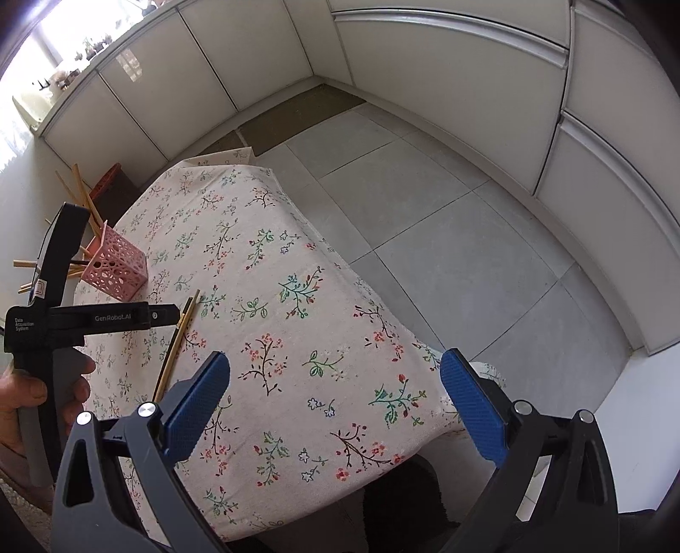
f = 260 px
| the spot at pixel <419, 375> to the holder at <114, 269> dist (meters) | 0.414 |
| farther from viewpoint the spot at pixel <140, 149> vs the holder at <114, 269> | spot at pixel <140, 149> |
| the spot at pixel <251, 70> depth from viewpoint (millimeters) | 841 |
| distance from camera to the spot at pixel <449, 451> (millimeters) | 366 |
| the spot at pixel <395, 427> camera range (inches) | 6.8 |
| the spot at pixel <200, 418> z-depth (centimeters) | 7.7 |
